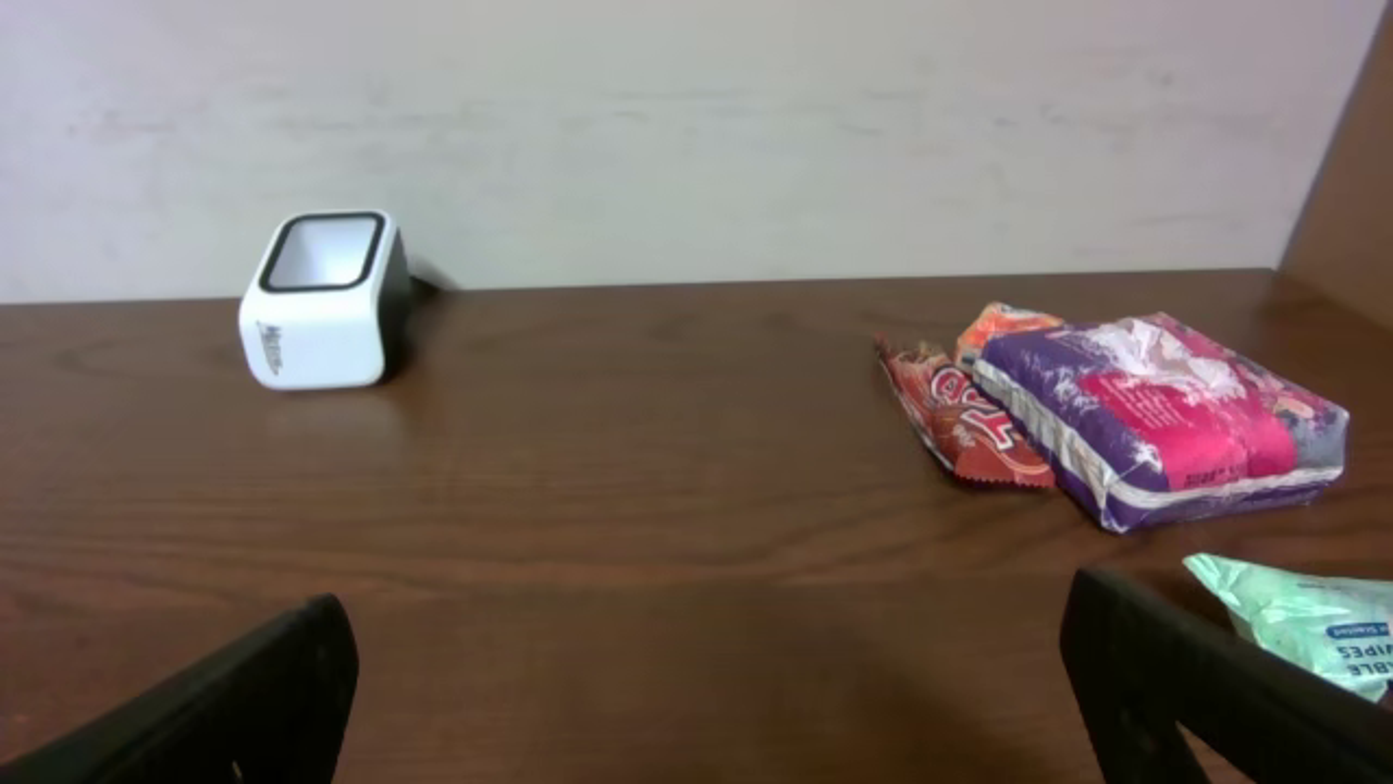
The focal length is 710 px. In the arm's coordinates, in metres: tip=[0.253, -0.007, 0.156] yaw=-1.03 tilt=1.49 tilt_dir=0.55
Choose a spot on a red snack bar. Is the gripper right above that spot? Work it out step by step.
Red snack bar: pixel (965, 427)
Where the gripper would land: below the picture
Offset right in the picture ≈ 0.143 m
Offset up in the picture ≈ 0.255 m
Picture right, in the arm's axes = (cos(yaw), sin(yaw)) = (cos(-1.03), sin(-1.03)) = (0.515, -0.857)
Picture up, in the arm's axes = (-sin(yaw), cos(yaw)) = (0.857, 0.515)
Move = offset right × picture right + offset up × picture up = 0.143 × (0.515, -0.857) + 0.255 × (0.857, 0.515) = (0.292, 0.009) m
Target = tip + move = (0.253, -0.007) + (0.292, 0.009) = (0.545, 0.002) m
Length of the move = √(0.292² + 0.009²) = 0.292 m
Lined up (within 0.02 m)? 0.292 ≥ 0.02, so no
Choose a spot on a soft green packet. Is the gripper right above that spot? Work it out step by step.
Soft green packet: pixel (1313, 619)
Where the gripper would land: below the picture
Offset right in the picture ≈ 0.221 m
Offset up in the picture ≈ 0.116 m
Picture right, in the arm's axes = (cos(yaw), sin(yaw)) = (cos(-1.03), sin(-1.03)) = (0.515, -0.857)
Picture up, in the arm's axes = (-sin(yaw), cos(yaw)) = (0.857, 0.515)
Move = offset right × picture right + offset up × picture up = 0.221 × (0.515, -0.857) + 0.116 × (0.857, 0.515) = (0.213, -0.130) m
Target = tip + move = (0.253, -0.007) + (0.213, -0.130) = (0.466, -0.137) m
Length of the move = √(0.213² + (-0.130)²) = 0.250 m
Lined up (within 0.02 m)? 0.250 ≥ 0.02, so no
